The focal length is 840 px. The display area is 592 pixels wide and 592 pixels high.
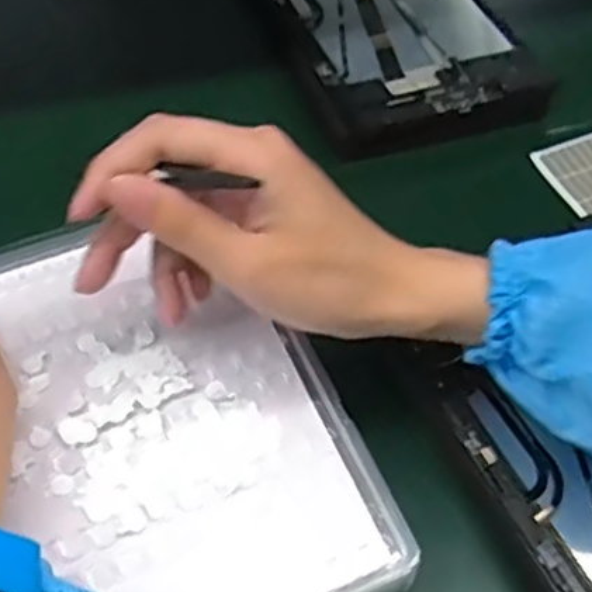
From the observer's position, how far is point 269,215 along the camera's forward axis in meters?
0.314

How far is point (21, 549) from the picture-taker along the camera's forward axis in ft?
0.937

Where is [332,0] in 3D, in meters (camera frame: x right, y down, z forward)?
(0.026, -0.212, 0.592)

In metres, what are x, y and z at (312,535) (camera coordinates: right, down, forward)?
(0.007, 0.095, 0.338)

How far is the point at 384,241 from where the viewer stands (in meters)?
0.339

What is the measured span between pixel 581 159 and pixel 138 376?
0.318 meters

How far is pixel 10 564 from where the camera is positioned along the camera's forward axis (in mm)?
281

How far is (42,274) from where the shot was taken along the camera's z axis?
0.405m

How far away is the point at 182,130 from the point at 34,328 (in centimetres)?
13.0

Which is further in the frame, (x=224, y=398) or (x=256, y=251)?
(x=224, y=398)

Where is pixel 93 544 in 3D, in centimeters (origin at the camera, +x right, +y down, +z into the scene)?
(-7.7, 9.5, 32.8)

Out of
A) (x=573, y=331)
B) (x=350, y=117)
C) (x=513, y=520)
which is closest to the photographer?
(x=573, y=331)

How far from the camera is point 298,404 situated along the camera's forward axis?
36.7cm

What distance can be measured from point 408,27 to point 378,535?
0.377 m

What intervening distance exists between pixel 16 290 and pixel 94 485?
11.0 cm

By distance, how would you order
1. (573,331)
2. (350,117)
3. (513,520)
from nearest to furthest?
1. (573,331)
2. (513,520)
3. (350,117)

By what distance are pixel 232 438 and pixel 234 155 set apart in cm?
12.0

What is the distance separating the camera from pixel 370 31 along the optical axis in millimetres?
571

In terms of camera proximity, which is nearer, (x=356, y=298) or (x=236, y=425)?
(x=356, y=298)

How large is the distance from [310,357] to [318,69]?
24.6 cm

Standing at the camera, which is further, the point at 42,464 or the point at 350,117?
the point at 350,117

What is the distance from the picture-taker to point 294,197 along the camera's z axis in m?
0.316

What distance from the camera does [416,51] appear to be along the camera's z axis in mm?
567
